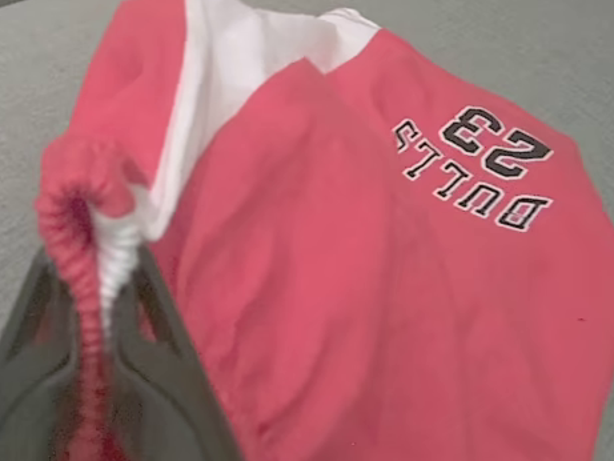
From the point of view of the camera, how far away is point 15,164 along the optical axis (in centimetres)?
21.0

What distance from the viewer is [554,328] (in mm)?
256

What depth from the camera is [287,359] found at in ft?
0.562

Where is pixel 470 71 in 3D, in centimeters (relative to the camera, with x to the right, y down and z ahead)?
(8.6, -8.8, 40.1)

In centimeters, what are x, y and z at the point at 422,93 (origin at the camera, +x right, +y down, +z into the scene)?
(4.7, -5.8, 30.3)

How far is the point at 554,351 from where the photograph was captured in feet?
0.826

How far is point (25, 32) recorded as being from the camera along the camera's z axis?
25.0 centimetres

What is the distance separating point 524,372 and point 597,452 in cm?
6.9

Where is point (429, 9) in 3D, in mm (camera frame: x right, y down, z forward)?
(69, -130, 419)

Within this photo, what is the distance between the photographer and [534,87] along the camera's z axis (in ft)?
1.385

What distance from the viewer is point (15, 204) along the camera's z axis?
0.203 m

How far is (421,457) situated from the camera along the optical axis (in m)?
0.197

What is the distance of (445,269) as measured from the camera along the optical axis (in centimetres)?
24.0
